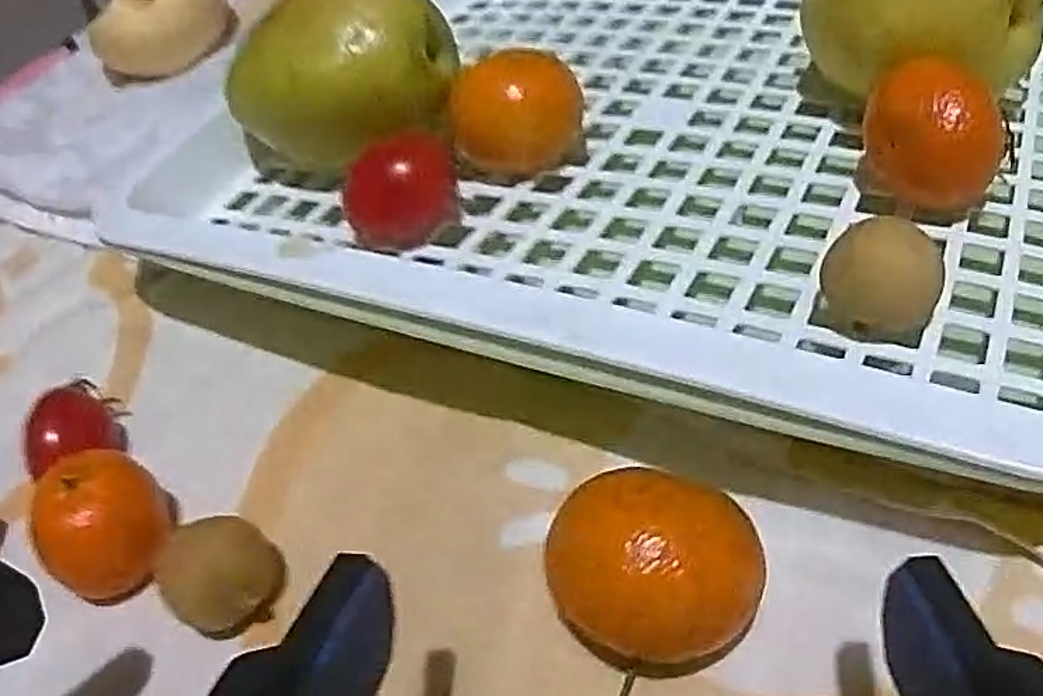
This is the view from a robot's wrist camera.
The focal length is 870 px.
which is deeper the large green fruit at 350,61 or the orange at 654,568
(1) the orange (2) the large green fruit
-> (2)
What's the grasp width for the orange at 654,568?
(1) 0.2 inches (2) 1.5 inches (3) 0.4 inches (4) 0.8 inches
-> (2)
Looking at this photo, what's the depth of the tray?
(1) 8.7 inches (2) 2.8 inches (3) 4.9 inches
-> (1)
